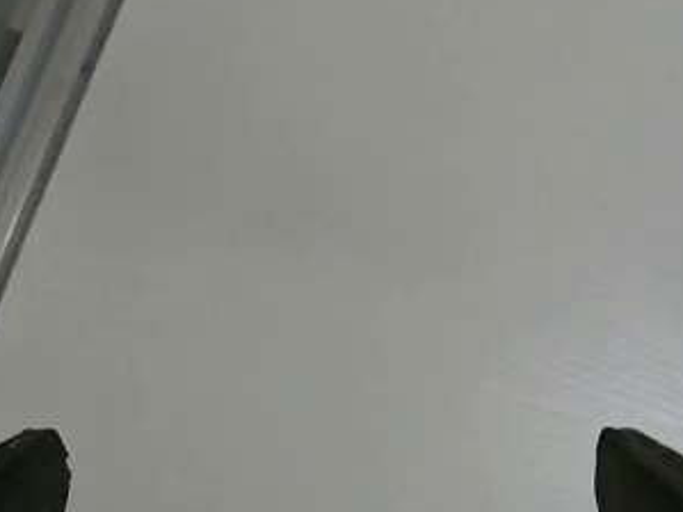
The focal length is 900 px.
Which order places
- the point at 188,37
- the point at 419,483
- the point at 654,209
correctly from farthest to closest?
the point at 188,37
the point at 654,209
the point at 419,483

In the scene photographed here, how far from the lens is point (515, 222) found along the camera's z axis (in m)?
0.415

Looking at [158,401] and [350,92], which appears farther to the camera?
[350,92]

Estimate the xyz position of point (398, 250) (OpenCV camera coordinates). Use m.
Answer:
(0.026, -0.002, 0.413)

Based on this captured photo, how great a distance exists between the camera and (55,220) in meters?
0.420

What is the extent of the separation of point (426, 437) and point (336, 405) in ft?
0.138

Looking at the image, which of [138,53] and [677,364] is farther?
[138,53]

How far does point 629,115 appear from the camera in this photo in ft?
1.405

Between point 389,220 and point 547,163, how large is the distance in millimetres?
79

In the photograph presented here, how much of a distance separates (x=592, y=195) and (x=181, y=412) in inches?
8.39

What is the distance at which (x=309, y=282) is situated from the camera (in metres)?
0.410

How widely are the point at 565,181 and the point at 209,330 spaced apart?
0.585 ft

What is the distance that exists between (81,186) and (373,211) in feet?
0.449

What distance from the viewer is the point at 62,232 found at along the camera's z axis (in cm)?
41.9

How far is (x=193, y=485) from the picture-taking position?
38.6 centimetres

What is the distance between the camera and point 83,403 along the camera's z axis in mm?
397

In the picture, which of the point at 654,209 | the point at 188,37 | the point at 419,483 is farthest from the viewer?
the point at 188,37

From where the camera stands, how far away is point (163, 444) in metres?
0.391

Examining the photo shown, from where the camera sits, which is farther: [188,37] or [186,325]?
[188,37]

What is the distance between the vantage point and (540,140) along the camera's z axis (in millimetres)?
426

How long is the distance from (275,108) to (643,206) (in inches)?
7.01

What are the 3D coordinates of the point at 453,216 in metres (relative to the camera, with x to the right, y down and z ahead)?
(0.052, -0.018, 0.417)

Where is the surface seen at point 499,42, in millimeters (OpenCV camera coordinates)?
(76, -101, 440)
